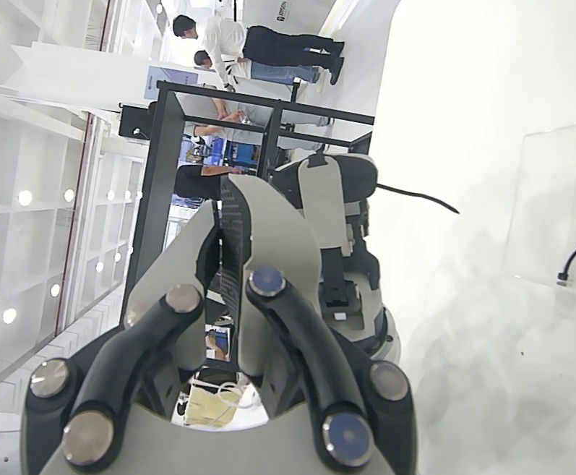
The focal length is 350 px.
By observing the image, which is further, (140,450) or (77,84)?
(77,84)

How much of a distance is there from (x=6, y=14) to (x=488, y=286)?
4.264m

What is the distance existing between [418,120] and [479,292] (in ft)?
0.755

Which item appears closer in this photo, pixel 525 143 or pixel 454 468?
pixel 525 143

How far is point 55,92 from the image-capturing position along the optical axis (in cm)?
272.1

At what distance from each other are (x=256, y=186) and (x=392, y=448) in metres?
0.069

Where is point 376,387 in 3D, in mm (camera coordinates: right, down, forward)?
(17, 28, 76)

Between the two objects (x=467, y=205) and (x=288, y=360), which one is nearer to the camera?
(x=288, y=360)

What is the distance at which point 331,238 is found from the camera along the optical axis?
0.644 ft

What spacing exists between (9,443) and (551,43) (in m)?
0.696

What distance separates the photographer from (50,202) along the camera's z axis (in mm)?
4006

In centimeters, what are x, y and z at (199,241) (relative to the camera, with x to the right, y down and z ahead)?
(-2.6, 0.1, 10.2)

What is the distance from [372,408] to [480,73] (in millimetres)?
375

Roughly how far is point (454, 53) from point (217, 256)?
0.406 metres

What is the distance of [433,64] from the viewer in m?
0.426

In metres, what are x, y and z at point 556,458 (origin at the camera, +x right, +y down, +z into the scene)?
(0.164, 0.135, 0.243)

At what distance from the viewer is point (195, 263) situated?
9.5cm

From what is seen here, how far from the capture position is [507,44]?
30.5 centimetres

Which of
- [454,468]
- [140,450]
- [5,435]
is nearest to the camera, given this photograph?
[140,450]

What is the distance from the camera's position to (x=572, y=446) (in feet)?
0.770

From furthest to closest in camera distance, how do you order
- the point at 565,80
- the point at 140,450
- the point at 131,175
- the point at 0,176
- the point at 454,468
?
the point at 131,175 > the point at 0,176 > the point at 454,468 > the point at 565,80 > the point at 140,450

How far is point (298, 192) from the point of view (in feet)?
0.622

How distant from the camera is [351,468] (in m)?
0.061
